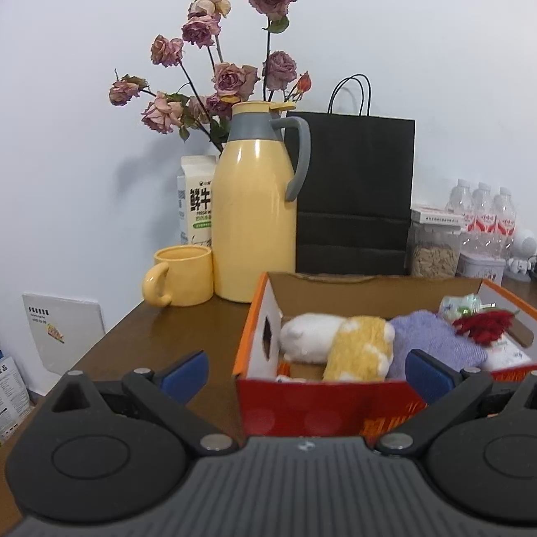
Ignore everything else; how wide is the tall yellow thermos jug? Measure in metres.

0.129 m

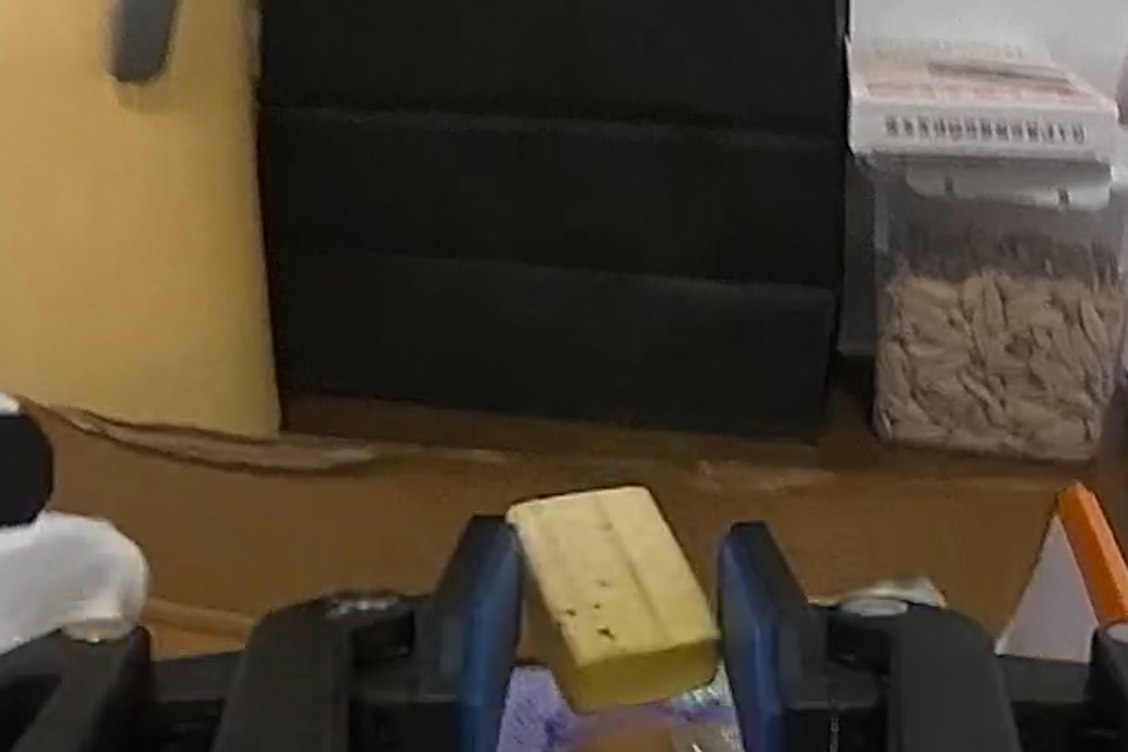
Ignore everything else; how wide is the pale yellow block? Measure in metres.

0.017 m

